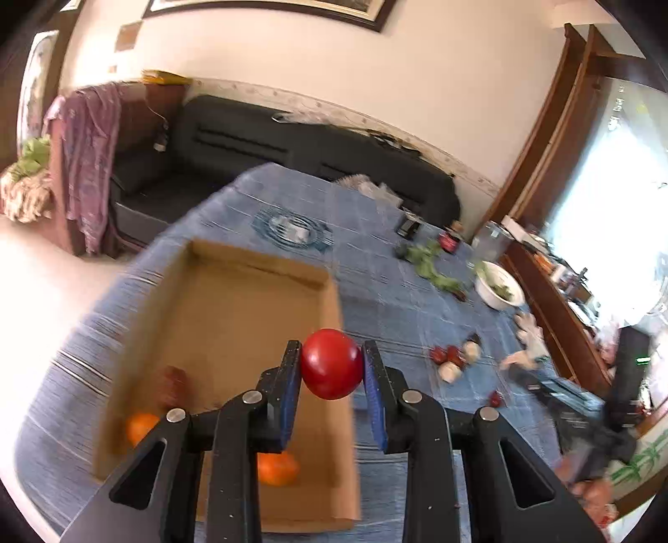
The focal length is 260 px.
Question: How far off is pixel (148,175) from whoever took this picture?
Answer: 101.8 centimetres

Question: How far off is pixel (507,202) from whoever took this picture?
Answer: 124.0 centimetres

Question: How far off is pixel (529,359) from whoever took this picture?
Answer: 19.4 centimetres

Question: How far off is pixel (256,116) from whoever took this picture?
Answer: 119.0 centimetres

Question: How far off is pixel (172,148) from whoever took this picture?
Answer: 119.1 centimetres

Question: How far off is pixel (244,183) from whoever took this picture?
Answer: 54.2 centimetres

